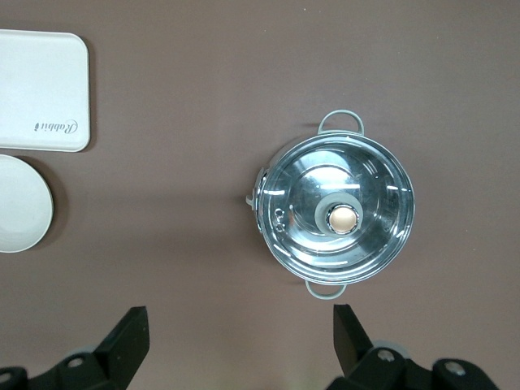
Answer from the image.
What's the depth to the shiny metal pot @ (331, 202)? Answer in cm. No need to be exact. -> 45 cm.
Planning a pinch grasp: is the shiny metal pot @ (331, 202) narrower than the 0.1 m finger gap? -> No.
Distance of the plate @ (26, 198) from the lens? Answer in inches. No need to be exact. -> 25 in.
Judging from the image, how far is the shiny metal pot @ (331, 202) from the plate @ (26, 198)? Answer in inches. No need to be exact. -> 24 in.
